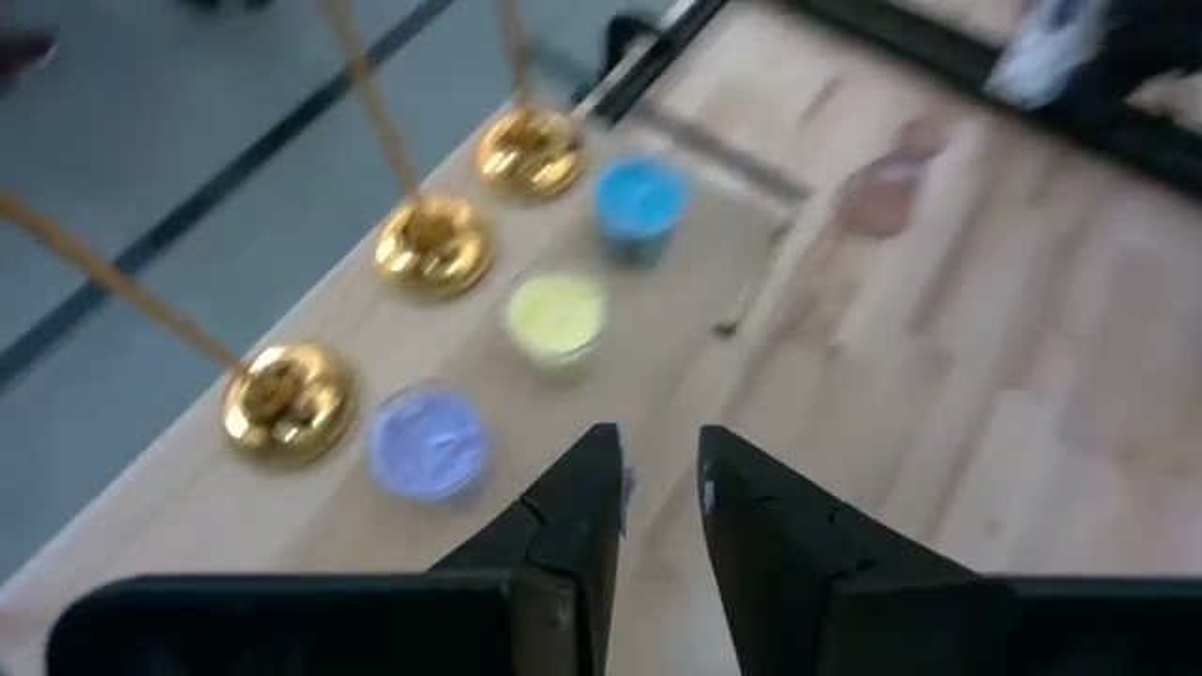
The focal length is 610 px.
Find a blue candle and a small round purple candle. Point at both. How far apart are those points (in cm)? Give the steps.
Blue candle: pixel (645, 186), depth: about 33.2 cm
Small round purple candle: pixel (427, 440), depth: about 27.0 cm
Gap across the image: about 16.3 cm
Depth gap = 33.2 - 27.0 = 6.2 cm
Distance = sqrt(gap across the image^2 + depth gap^2) = sqrt(16.3^2 + 6.2^2) = 17.4 cm
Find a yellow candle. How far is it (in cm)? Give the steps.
Pixel: (556, 301)
Opposite edges: (506, 320), (603, 320)
Apparent size = 603 - 506 = 97 px
Real size: about 4.7 cm
Depth = focal length * real size / apparent size = 610 * 4.7 / 97 = 29.6 cm
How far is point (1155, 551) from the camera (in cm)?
43.4
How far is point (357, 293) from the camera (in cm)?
34.1
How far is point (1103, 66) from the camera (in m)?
0.531
